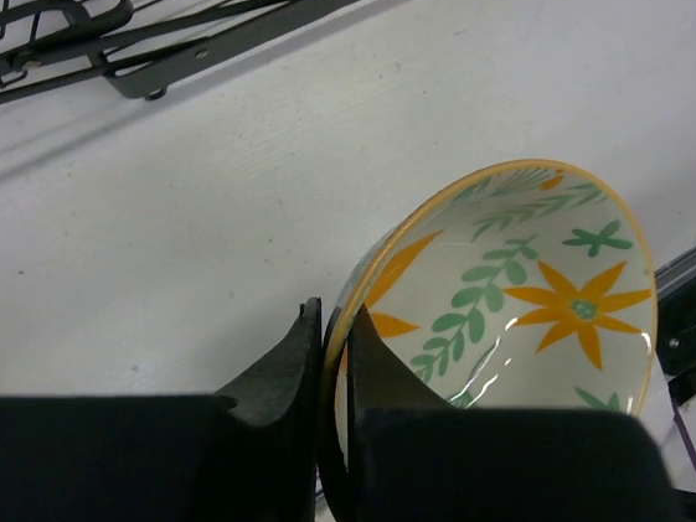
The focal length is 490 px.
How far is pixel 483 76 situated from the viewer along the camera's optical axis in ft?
1.318

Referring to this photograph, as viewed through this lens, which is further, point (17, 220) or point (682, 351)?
point (682, 351)

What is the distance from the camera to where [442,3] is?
1.274 ft

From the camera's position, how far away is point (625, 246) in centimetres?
14.8

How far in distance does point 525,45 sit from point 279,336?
322 millimetres

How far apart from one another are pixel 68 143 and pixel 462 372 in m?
0.307

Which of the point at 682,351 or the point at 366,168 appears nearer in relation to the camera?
the point at 366,168

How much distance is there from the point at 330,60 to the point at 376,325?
276mm

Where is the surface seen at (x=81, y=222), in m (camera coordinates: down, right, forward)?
(-0.027, -0.186, 0.339)

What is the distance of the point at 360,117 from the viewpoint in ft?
1.247

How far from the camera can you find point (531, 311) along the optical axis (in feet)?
0.568

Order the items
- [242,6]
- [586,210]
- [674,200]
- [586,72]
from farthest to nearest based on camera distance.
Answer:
[674,200]
[586,72]
[242,6]
[586,210]

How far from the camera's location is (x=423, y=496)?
0.099 ft

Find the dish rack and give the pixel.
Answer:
(68,16)

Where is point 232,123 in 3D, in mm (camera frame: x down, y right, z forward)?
(-102, -85, 358)

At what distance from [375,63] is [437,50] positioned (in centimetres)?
5.5

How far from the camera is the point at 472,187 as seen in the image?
13.6cm

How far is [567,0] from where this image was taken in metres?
0.415
